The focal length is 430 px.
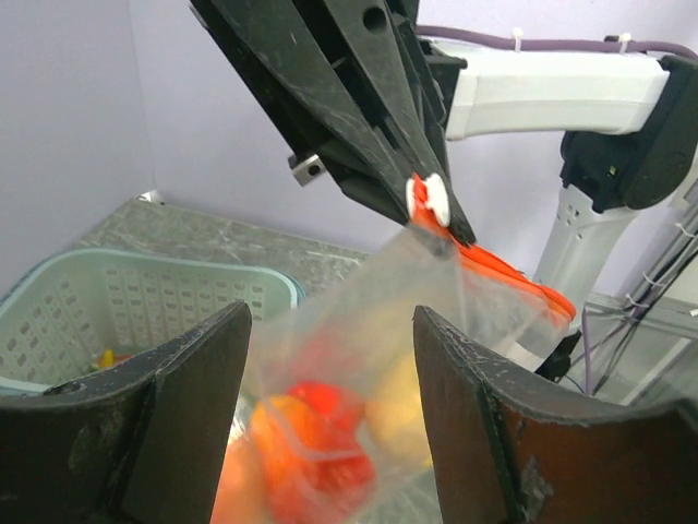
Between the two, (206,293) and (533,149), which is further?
(533,149)

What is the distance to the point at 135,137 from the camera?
0.831m

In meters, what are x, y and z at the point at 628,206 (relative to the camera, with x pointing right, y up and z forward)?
(0.252, 0.052, 0.380)

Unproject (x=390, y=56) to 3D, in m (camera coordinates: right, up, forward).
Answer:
(0.014, 0.069, 0.140)

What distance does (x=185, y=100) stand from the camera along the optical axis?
79.7 cm

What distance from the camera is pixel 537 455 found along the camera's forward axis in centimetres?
6.3

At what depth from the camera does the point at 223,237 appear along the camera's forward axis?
2.718 feet

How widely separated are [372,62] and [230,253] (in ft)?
2.268

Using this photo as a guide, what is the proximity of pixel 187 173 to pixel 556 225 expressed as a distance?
28.75 inches

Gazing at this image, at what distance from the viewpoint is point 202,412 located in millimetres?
106

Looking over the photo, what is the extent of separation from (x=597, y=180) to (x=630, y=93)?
0.293 ft

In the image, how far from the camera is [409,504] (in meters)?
0.486

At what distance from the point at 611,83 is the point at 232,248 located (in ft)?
2.148

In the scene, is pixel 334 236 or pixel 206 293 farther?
pixel 334 236

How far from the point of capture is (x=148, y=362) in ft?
0.299

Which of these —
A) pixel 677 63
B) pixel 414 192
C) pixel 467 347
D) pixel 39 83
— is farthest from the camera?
pixel 39 83

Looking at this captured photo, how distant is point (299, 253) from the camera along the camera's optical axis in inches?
32.37

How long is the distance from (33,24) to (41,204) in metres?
0.255

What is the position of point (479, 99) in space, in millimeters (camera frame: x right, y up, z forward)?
(88, 111, 286)

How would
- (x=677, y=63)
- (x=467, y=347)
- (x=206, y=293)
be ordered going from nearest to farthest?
(x=467, y=347) < (x=677, y=63) < (x=206, y=293)

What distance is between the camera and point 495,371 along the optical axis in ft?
0.306

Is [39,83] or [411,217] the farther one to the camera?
[39,83]

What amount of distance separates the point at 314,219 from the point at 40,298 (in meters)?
0.526
